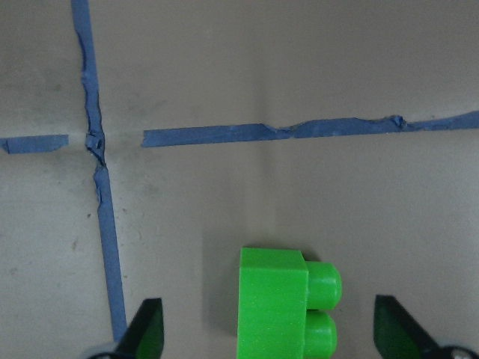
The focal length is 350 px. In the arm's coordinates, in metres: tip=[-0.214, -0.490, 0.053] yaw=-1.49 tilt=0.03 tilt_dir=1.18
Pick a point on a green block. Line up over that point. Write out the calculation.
Green block: pixel (287, 289)
Going straight down, the gripper lands at: (264, 281)
Gap right in the image ≈ 0.012 m
Gap up in the image ≈ -0.005 m
Image right, in the arm's axes = (cos(yaw), sin(yaw)) = (cos(-1.49), sin(-1.49)) = (0.081, -0.997)
Image up, in the arm's axes = (-sin(yaw), cos(yaw)) = (0.997, 0.081)
Move = gap right · image right + gap up · image up = 0.012 · (0.081, -0.997) + (-0.005) · (0.997, 0.081) = (-0.004, -0.012) m
Goal = tip + move = (-0.214, -0.490) + (-0.004, -0.012) = (-0.218, -0.502) m
Distance to move = √((-0.004)² + (-0.012)²) = 0.013 m
Lined up before moving (within 0.02 m)? 0.013 < 0.02, so yes
